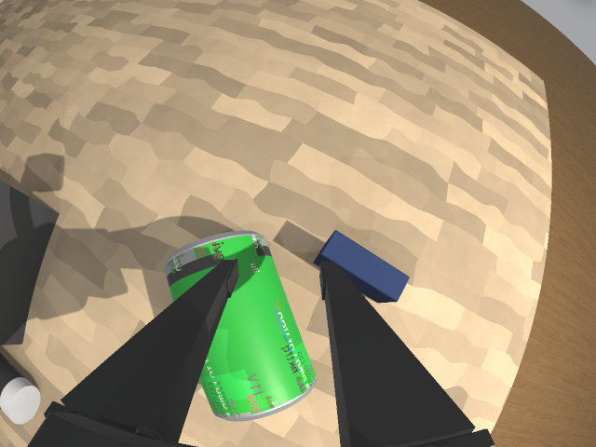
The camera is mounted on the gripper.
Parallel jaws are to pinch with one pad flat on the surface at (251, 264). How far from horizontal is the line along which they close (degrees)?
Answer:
51°
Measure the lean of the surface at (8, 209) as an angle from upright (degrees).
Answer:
0°
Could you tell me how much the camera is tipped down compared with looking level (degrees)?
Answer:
73°
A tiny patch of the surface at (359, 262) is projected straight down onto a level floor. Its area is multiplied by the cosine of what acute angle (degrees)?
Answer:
0°
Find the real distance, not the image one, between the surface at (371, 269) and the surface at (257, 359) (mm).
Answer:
97 mm
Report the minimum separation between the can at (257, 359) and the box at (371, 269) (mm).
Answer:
31 mm
